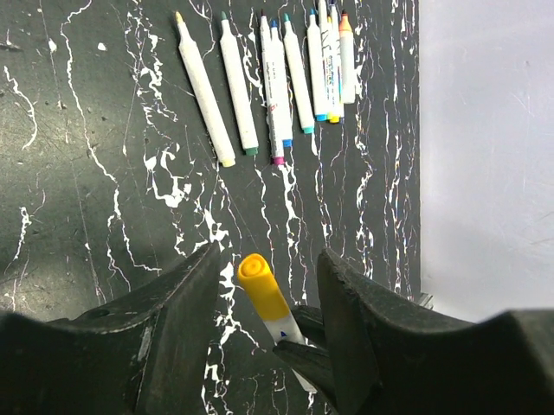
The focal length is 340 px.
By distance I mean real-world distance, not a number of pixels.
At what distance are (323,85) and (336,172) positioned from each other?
0.103 meters

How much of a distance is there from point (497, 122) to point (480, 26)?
0.162m

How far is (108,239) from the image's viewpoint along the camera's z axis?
209 millimetres

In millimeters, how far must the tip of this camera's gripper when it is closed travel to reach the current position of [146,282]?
120

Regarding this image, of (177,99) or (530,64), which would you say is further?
(530,64)

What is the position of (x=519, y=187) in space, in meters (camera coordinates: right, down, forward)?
(0.423, -0.039, 0.570)

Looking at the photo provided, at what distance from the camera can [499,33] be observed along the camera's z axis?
1.792ft

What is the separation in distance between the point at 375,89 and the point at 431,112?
22.0 centimetres

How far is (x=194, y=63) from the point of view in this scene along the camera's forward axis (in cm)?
23.9

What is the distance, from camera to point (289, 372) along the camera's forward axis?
1.192 ft

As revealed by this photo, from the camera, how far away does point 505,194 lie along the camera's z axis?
585mm

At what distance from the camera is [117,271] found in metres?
0.215

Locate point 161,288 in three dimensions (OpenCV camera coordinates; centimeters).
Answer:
(-3.0, 2.2, 9.4)

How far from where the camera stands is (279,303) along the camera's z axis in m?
0.131

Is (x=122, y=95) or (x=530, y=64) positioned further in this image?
(x=530, y=64)

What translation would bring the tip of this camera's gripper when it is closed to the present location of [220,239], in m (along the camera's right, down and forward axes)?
(-0.040, 0.006, 0.129)

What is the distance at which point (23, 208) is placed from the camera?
0.175 metres

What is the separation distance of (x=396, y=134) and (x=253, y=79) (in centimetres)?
32.9

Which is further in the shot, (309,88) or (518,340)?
(309,88)

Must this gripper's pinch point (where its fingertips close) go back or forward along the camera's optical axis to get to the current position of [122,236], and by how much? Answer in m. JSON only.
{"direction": "forward", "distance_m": 0.067}

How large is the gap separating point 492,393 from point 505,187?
670 millimetres

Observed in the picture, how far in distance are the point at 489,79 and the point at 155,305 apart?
0.672 meters

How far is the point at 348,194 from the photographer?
0.434 m

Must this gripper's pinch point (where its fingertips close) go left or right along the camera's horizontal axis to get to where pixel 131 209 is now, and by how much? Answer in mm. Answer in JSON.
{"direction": "left", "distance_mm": 89}

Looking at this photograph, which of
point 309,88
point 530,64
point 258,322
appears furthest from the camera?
point 530,64

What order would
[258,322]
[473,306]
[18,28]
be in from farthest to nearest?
[473,306]
[258,322]
[18,28]

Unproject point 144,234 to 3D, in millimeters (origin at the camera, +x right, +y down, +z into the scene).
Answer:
(-85, 17, 228)
